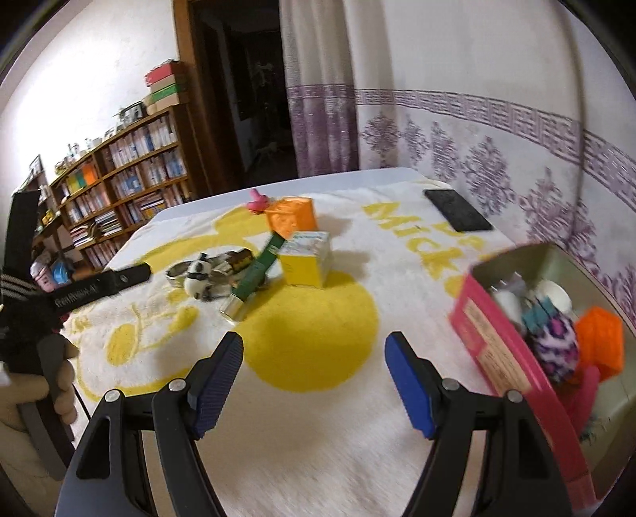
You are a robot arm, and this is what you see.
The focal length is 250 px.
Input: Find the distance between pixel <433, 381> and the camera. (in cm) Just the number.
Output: 7.4
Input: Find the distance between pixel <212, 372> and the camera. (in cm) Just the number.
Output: 8.0
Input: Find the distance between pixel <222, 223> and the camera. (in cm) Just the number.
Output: 45.9
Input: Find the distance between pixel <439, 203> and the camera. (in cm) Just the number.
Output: 39.7
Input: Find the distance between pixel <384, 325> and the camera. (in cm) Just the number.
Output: 21.7
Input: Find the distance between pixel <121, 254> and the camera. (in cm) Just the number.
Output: 44.0
